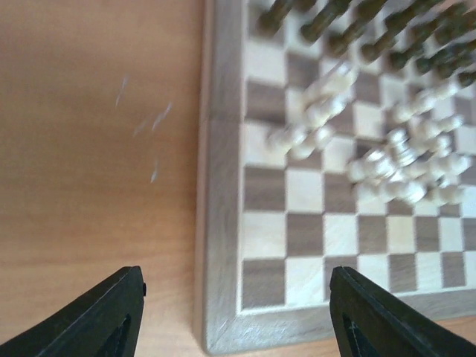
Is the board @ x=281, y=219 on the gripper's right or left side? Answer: right
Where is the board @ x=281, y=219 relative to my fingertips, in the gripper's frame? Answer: Right by 2.9 centimeters, then down by 3.3 centimeters, then forward by 9.2 centimeters.
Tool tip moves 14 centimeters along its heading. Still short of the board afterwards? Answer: No.
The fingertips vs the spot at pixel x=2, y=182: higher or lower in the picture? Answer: Lower.
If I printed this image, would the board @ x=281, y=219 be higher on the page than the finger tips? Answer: Yes.
